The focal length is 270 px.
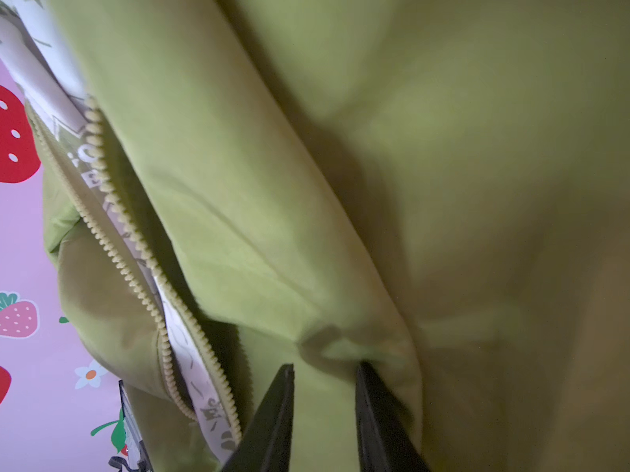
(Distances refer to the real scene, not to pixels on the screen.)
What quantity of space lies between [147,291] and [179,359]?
0.036 metres

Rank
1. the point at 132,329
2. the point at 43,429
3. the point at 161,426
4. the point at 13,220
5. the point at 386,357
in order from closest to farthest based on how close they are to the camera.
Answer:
the point at 386,357
the point at 132,329
the point at 161,426
the point at 13,220
the point at 43,429

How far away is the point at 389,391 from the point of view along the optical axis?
0.285 feet

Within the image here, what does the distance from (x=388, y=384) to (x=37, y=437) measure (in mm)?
844

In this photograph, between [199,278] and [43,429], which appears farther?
[43,429]

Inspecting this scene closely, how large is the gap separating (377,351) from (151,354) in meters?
0.129

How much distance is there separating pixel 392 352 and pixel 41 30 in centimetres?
19.1

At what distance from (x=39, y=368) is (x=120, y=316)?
0.640 meters

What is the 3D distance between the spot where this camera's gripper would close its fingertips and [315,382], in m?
0.011

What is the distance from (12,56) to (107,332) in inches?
5.57

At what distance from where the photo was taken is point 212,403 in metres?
0.136

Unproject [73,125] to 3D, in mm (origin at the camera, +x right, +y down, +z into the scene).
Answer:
(-119, -51, 134)

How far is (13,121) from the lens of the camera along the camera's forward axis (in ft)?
1.779

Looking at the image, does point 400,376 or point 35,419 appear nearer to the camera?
point 400,376

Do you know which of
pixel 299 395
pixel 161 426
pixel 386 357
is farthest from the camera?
pixel 161 426

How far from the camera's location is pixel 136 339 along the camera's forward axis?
157 millimetres

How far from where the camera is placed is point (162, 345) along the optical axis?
0.142 meters

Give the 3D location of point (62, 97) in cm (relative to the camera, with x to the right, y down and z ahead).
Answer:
(-12.2, -6.3, 13.1)

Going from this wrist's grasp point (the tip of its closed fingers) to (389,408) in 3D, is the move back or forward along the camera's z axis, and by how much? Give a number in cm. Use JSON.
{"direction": "back", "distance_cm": 2.4}

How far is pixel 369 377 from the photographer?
8.4 cm

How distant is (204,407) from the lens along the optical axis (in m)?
0.141

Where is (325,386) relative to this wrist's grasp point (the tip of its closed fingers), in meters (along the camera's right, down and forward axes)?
(0.002, 0.005, 0.007)

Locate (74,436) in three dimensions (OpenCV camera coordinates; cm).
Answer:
(-53.2, 41.6, 61.4)

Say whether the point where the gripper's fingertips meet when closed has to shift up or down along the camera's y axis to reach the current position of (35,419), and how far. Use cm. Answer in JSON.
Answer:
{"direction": "down", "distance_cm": 30.3}

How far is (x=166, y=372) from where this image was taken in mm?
145

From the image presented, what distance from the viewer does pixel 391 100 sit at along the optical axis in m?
0.055
